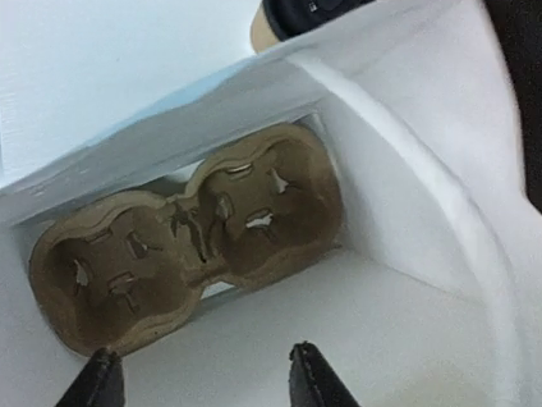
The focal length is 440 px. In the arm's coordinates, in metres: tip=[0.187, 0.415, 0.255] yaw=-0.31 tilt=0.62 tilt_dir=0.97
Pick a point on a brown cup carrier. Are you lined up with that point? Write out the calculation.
Brown cup carrier: at (120, 273)
Spot straight below the gripper: (146, 261)
Offset right in the picture ~ -0.018 m
Offset up in the picture ~ -0.010 m
Picture right, in the arm's axes = (cos(yaw), sin(yaw)) = (cos(-0.31), sin(-0.31)) = (0.952, -0.305)
Picture up, in the arm's axes = (-sin(yaw), cos(yaw)) = (0.305, 0.952)
Move = offset right * picture right + offset up * picture up = -0.018 * (0.952, -0.305) + (-0.010) * (0.305, 0.952) = (-0.020, -0.004) m
New position = tip + move = (0.187, 0.415) + (-0.020, -0.004) = (0.167, 0.411) m
Distance to move = sqrt((-0.020)**2 + (-0.004)**2) = 0.02040 m
Lined up (within 0.02 m)? 0.02040 >= 0.02, so no
